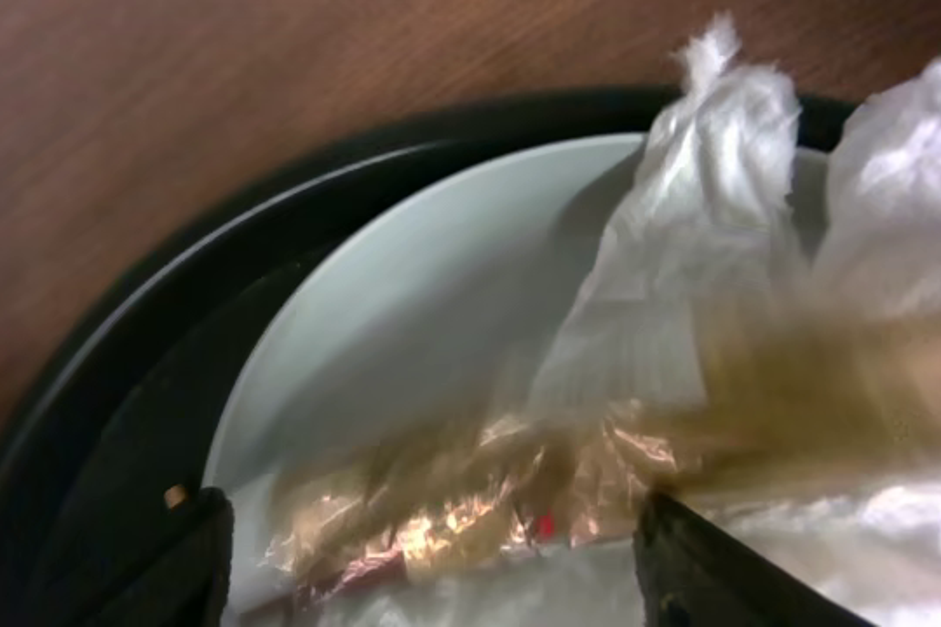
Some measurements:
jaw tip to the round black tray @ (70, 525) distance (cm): 14
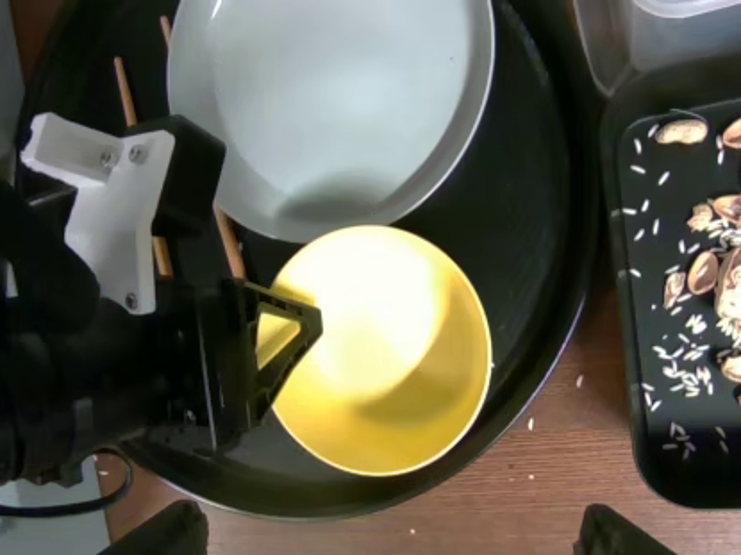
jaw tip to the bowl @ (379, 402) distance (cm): 23
